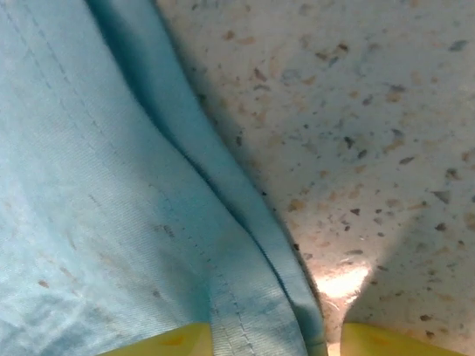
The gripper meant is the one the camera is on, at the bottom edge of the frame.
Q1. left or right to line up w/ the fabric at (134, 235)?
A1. left

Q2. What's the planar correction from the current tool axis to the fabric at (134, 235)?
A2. 4.0 cm to the left; 2.4 cm up

